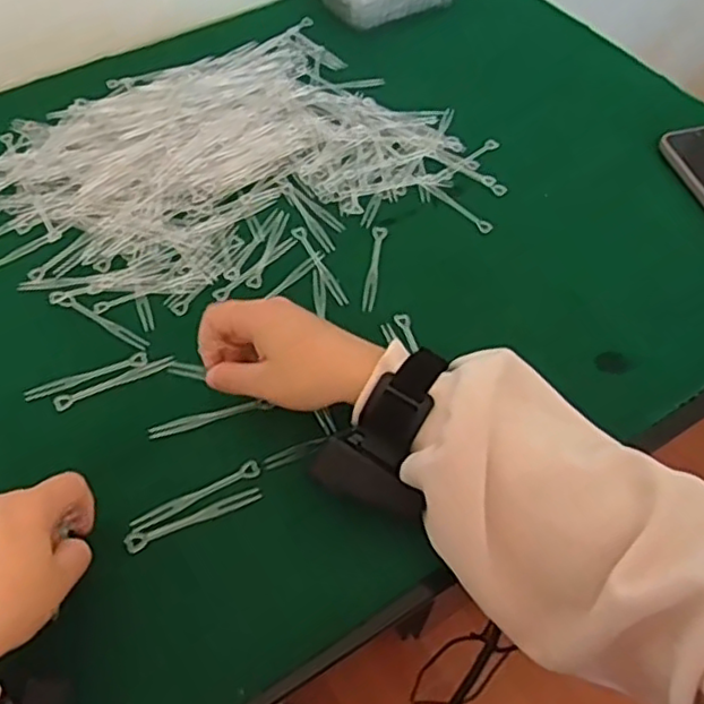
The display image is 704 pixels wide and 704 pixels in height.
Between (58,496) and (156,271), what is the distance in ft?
0.691

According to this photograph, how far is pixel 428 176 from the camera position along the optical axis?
631mm

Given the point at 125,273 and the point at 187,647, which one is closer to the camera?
the point at 187,647

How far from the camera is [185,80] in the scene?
0.673 m

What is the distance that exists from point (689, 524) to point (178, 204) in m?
0.437

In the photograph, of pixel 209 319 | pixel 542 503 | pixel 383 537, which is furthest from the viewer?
pixel 383 537

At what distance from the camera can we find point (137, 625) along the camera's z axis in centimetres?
48.8

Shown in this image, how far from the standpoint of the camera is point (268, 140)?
629 mm

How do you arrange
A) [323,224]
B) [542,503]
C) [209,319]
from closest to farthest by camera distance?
[542,503], [209,319], [323,224]

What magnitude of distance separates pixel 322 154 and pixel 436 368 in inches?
10.93

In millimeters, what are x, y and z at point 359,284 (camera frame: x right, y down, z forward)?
(5, -54, 566)

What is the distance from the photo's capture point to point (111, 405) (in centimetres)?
50.9

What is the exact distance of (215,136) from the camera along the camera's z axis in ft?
2.051

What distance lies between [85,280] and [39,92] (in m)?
0.260

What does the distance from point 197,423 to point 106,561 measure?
0.109m

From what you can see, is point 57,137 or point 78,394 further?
point 57,137

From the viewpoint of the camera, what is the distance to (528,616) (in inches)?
17.12

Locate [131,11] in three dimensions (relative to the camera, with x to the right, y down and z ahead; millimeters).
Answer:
(-223, -344, 699)

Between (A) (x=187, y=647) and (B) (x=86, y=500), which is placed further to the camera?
(A) (x=187, y=647)

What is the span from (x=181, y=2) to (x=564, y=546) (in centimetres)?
62.5

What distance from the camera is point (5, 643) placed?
1.160 ft

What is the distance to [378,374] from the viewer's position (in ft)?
1.414

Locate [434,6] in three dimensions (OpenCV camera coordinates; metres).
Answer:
(0.090, -0.379, 0.773)
